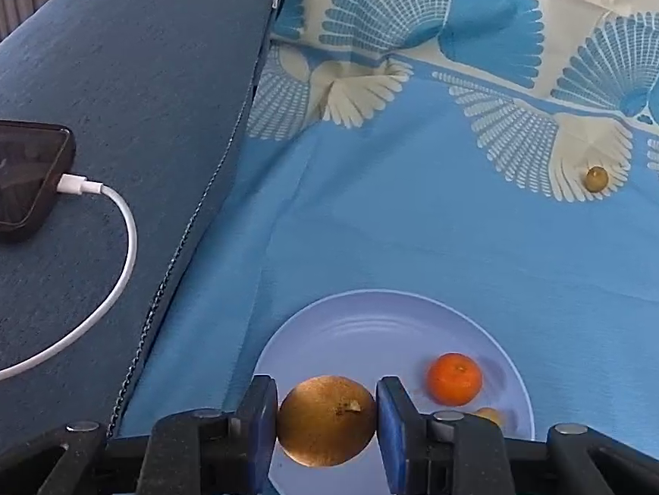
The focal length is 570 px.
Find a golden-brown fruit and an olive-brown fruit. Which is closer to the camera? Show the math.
Golden-brown fruit: at (326, 420), depth ~ 12.9 cm
Olive-brown fruit: at (595, 178), depth ~ 55.0 cm
Depths: 12.9 < 55.0
Closer to the camera: golden-brown fruit
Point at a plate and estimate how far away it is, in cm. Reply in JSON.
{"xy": [398, 307], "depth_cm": 40.8}
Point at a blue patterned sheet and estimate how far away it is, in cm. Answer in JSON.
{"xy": [497, 240], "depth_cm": 49.3}
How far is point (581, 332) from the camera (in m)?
0.44
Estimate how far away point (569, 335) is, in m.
0.44
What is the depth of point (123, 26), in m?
0.37
